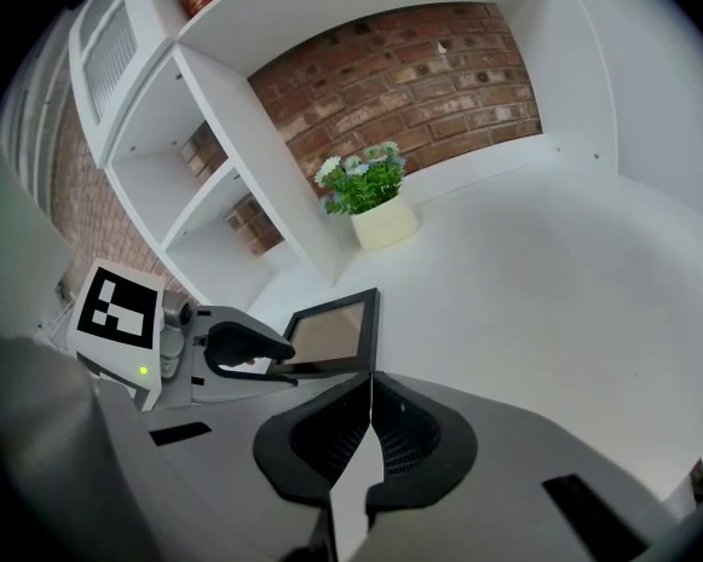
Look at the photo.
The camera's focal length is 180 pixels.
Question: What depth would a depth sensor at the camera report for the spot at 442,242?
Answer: 25.5 centimeters

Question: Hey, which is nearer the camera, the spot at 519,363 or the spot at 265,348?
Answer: the spot at 519,363

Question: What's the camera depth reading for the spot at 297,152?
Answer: 44.1 centimeters

